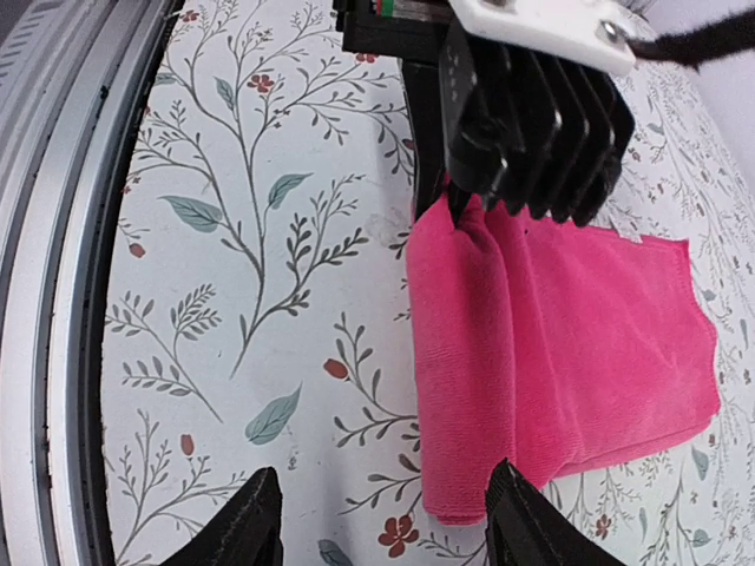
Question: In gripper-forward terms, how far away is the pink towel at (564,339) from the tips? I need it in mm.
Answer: In the gripper's forward direction, the gap from the tips to the pink towel at (564,339) measures 92 mm.

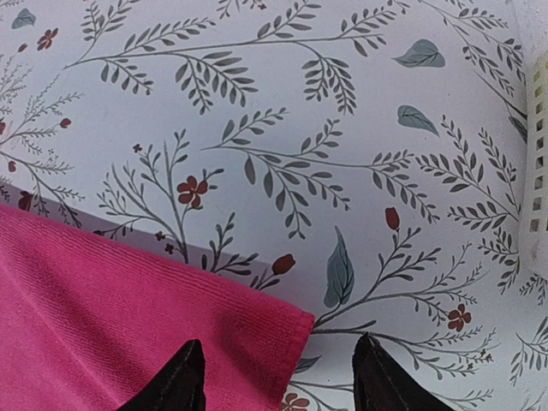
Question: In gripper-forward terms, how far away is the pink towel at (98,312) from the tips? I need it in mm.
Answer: In the gripper's forward direction, the gap from the tips to the pink towel at (98,312) measures 11 mm.

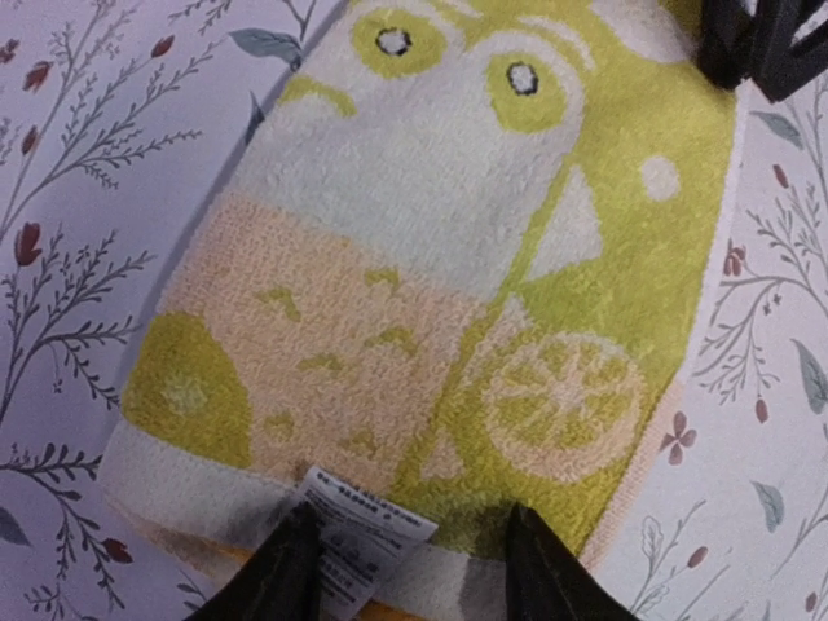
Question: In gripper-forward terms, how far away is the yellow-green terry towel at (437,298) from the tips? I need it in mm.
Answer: In the gripper's forward direction, the gap from the tips to the yellow-green terry towel at (437,298) measures 23 mm.

